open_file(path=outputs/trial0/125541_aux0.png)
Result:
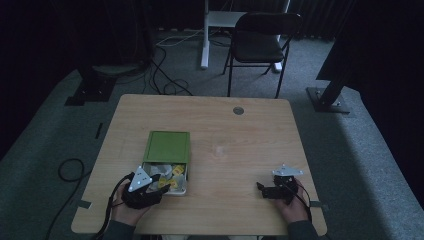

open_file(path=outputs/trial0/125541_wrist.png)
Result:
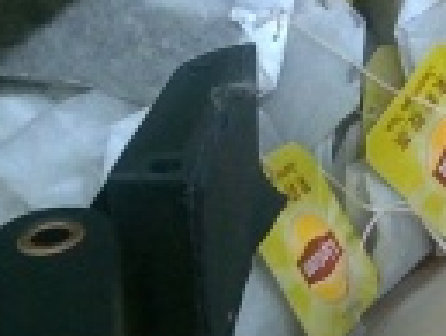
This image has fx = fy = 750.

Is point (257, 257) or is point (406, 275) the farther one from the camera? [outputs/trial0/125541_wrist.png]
point (406, 275)
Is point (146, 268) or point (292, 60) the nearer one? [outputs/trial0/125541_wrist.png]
point (146, 268)
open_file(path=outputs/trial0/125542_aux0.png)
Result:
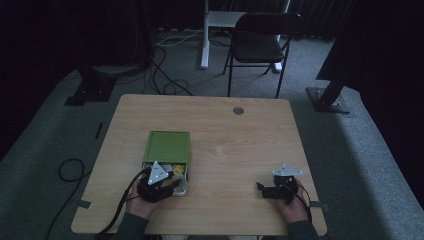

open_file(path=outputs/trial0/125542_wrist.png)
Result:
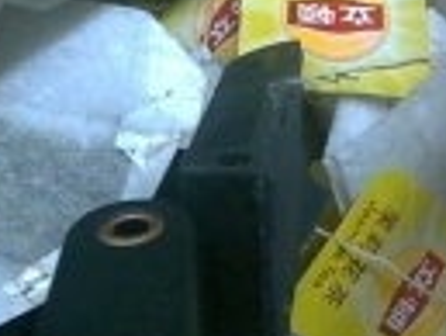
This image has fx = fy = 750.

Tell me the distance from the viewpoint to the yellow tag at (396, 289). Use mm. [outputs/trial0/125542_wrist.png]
113 mm
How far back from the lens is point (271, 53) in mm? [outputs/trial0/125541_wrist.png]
137 mm
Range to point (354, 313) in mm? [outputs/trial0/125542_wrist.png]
112 mm
